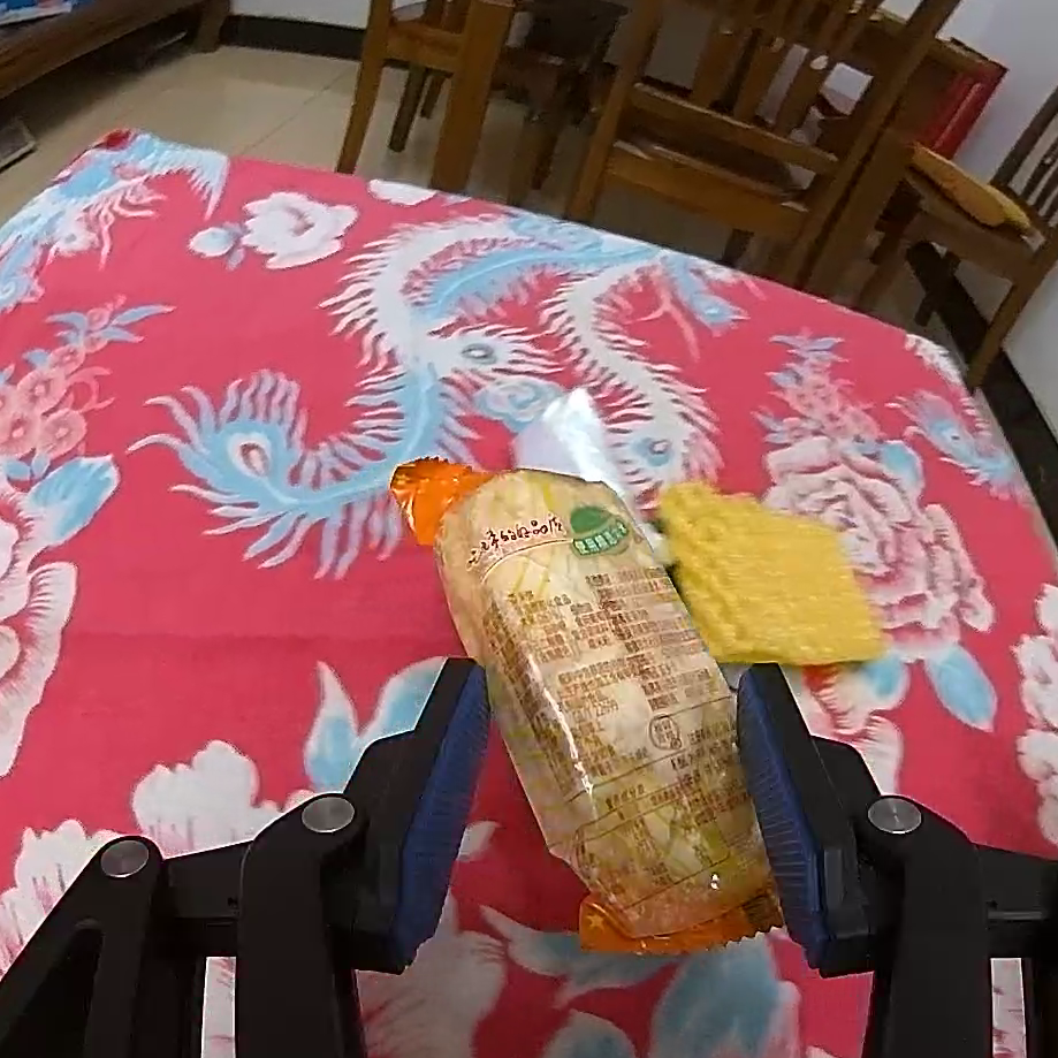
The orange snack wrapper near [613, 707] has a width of 1.6 in.
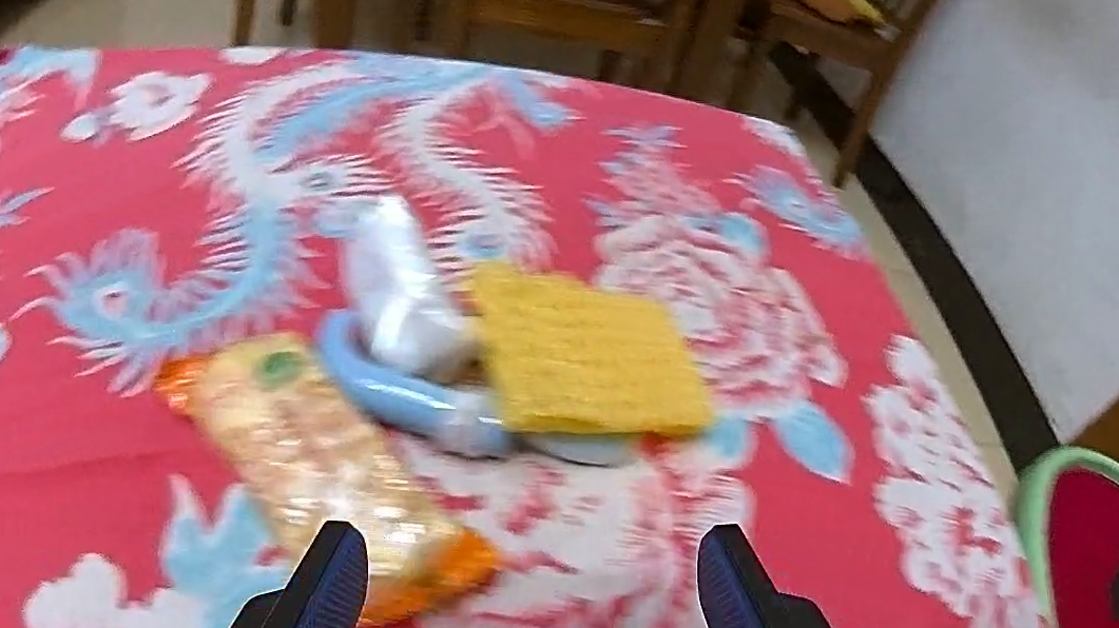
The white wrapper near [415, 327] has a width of 1.1 in.
